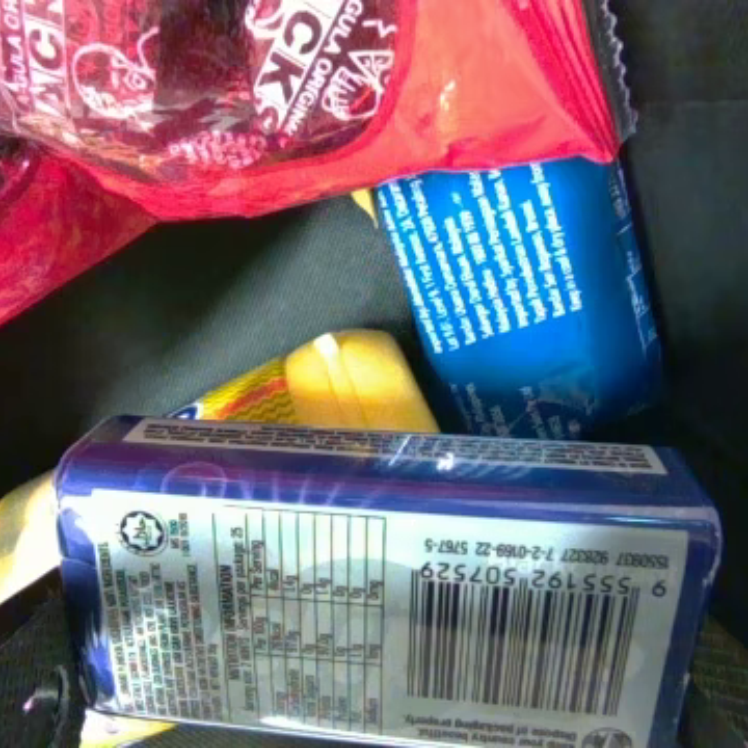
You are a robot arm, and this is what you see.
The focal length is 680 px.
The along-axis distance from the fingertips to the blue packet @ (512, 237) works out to 3.9 cm.
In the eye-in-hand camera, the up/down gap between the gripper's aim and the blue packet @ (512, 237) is 4.5 cm up.
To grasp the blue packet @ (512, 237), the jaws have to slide right.
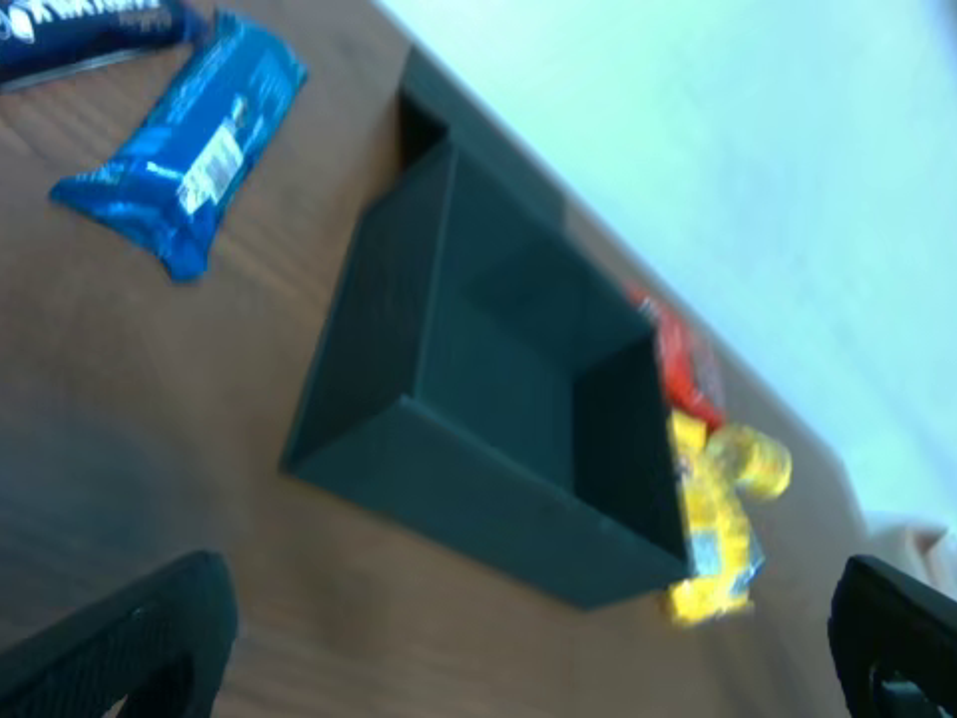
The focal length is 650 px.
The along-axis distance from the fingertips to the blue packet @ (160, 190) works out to 17.1 cm.
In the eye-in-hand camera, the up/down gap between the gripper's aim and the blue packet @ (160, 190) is 2.3 cm up.
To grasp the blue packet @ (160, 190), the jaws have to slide left.
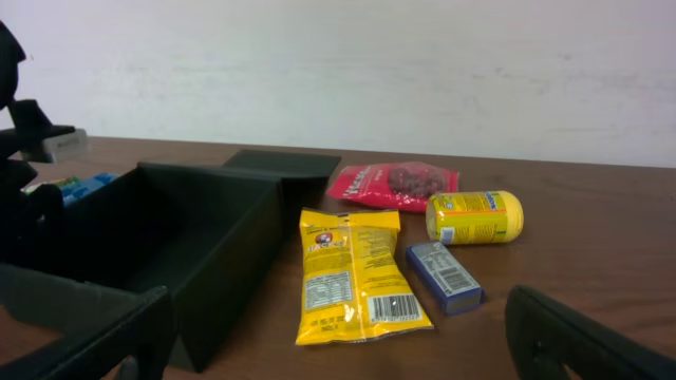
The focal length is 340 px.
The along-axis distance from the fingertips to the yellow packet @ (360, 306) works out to 14.6 cm.
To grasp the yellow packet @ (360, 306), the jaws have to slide right.
